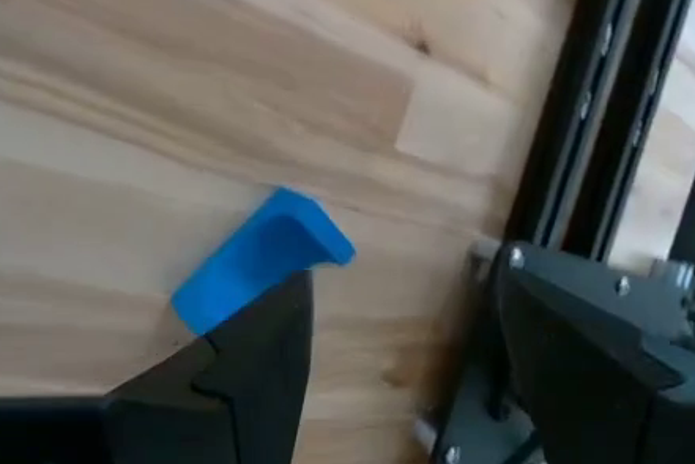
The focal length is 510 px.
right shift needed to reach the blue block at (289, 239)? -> No
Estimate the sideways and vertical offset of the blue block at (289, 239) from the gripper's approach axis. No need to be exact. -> The gripper should go 4 cm left and 3 cm down.
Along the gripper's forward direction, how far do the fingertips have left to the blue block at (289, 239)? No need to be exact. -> 9 cm along the approach axis.
